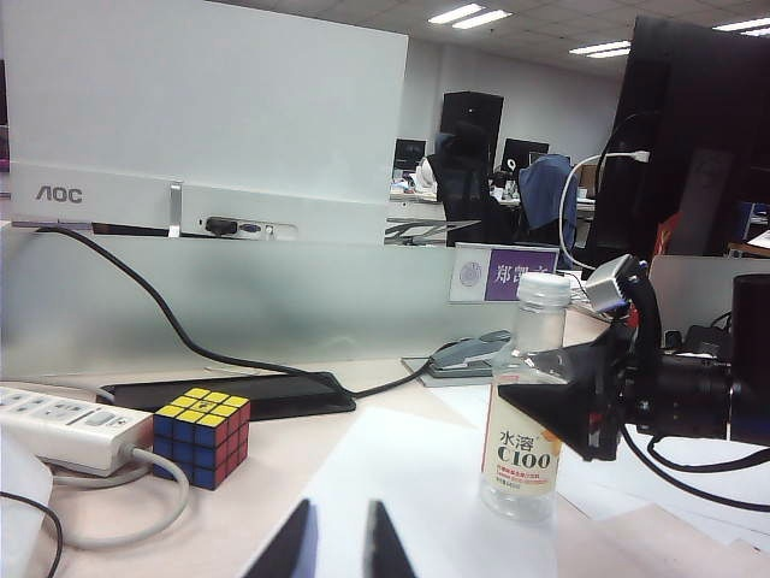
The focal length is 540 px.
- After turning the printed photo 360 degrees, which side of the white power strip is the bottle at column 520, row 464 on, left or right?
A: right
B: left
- A
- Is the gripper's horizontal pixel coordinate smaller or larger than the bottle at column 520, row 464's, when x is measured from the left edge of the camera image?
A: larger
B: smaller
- B
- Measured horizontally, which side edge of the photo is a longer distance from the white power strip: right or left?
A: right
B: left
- A
